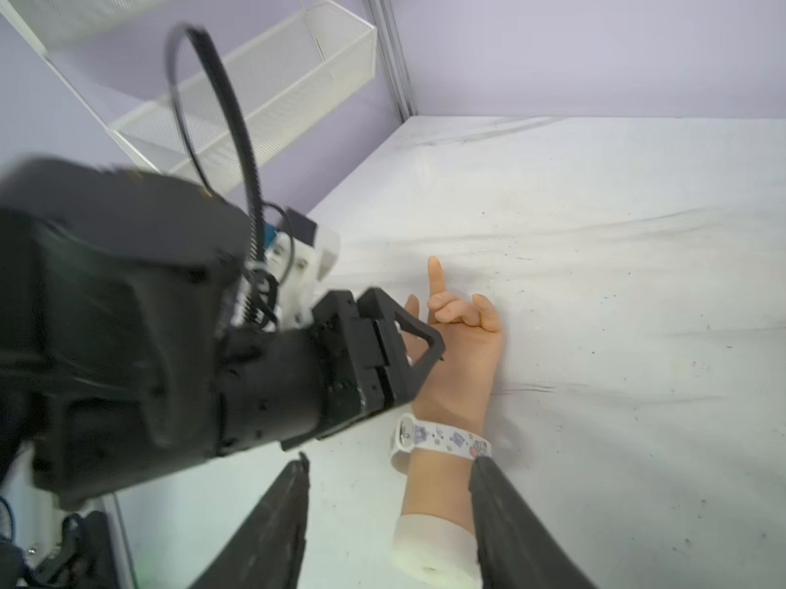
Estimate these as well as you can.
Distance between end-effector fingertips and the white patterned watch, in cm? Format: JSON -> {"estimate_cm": 12.7}
